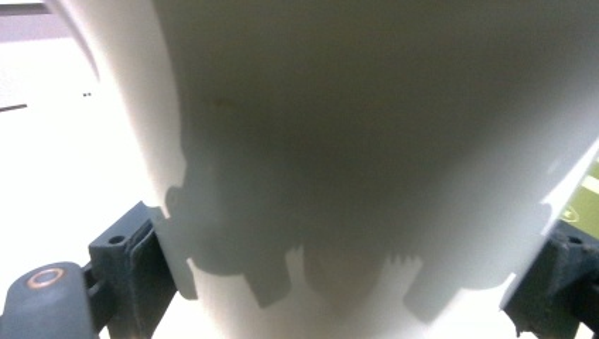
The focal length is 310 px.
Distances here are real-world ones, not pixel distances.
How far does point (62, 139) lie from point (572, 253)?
0.369 metres

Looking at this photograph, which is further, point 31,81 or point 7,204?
point 31,81

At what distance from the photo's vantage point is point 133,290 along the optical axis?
0.064 meters

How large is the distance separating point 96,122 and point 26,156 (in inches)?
2.99

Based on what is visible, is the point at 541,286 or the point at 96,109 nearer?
the point at 541,286

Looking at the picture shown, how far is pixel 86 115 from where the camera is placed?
0.343m

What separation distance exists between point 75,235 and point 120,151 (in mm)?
105

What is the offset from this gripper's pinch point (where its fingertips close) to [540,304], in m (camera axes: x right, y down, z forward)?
(0.043, 0.022, -0.047)

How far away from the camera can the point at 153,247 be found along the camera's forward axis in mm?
69

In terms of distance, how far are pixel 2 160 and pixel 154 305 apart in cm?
29.1

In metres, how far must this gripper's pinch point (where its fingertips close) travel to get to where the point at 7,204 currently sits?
0.234

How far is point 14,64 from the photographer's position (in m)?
1.149

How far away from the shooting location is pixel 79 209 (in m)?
0.208

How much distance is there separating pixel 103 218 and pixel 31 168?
10.6 centimetres

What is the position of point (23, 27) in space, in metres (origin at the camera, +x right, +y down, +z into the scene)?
(-1.014, -0.522, 1.121)

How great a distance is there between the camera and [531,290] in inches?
2.67

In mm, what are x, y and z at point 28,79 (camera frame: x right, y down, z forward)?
(-1064, -354, 1196)

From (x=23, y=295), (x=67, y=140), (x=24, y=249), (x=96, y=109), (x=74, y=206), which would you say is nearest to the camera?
(x=23, y=295)

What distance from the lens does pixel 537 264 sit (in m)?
0.066

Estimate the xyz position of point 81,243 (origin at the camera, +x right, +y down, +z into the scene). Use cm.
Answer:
(-13.1, 4.4, 18.3)

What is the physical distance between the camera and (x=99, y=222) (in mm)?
198

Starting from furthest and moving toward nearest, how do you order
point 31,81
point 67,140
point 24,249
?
1. point 31,81
2. point 67,140
3. point 24,249

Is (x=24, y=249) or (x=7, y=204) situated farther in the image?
(x=7, y=204)

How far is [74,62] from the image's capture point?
1.265 metres

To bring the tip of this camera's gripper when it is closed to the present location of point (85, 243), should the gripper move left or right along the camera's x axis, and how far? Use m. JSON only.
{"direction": "left", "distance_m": 0.138}

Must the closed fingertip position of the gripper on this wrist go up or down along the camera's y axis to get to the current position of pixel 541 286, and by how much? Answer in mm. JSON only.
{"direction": "down", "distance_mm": 18}

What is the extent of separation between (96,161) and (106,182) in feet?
0.129
